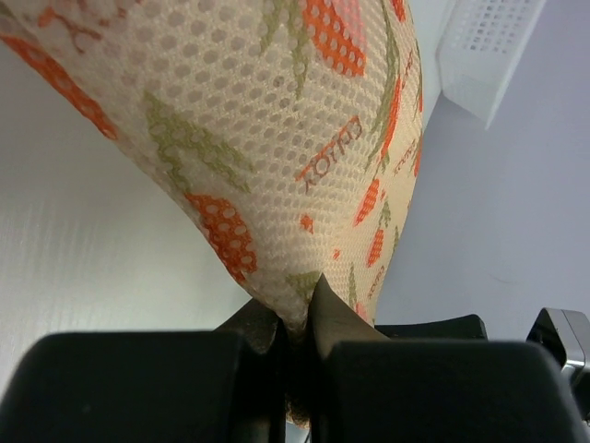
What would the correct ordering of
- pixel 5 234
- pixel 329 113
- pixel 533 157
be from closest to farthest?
pixel 329 113, pixel 5 234, pixel 533 157

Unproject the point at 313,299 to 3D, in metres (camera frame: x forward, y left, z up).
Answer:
(0.100, -0.004, -0.021)

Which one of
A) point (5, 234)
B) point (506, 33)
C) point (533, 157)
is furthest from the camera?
point (533, 157)

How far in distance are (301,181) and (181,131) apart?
33mm

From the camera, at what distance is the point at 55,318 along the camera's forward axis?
15.6 centimetres

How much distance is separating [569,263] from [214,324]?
66.8cm

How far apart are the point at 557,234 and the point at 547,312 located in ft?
1.708

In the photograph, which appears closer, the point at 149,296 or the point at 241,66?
the point at 241,66

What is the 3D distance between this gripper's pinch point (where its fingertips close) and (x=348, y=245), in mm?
31

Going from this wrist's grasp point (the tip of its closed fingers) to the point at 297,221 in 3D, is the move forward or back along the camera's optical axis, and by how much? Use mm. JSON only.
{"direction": "back", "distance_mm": 57}

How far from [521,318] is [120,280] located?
2.438 feet

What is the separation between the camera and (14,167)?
0.119 meters

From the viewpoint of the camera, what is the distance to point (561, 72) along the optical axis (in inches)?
25.30

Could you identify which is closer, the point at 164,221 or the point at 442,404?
the point at 442,404

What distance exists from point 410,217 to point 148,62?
2.482 feet

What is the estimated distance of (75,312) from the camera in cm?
16.4

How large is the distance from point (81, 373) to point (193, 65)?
51mm

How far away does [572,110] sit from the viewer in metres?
0.639

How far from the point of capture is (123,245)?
172 millimetres

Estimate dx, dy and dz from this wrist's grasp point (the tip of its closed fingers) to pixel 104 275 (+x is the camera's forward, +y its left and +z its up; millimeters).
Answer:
(21, 91, -6)

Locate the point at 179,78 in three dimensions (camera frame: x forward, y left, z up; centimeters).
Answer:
(6.3, 2.1, 2.5)

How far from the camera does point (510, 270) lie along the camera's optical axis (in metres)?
0.694

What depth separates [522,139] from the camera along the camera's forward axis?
67.4 centimetres

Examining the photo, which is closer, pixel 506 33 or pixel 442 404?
pixel 442 404

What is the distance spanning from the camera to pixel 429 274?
0.764 m

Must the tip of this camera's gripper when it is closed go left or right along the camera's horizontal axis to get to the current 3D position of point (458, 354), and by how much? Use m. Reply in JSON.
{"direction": "right", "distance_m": 0.016}

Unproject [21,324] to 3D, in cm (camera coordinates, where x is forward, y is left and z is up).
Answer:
(14.4, 11.2, -4.1)
